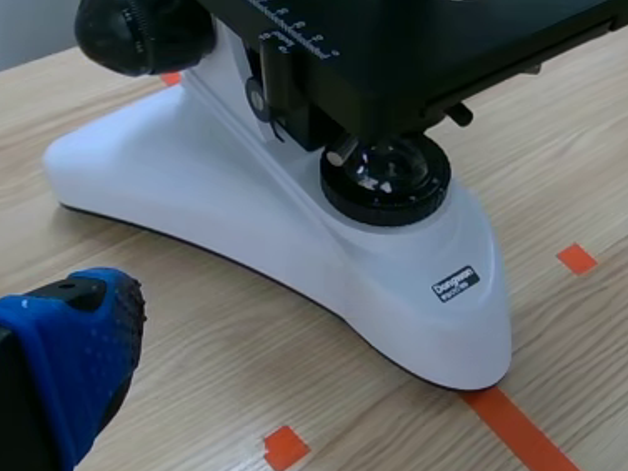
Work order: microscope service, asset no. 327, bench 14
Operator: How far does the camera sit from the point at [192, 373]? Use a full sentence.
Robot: In this image, the depth of the point at [192, 373] is roughly 33.9cm.
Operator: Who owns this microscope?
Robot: Can't tell from the photo.
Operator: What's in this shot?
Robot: A white and black microscope on a light wood-grain table with bits of orange tape, with a blue and black gripper finger at the left edge.
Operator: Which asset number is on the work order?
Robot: 327
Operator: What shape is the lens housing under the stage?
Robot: It's round.
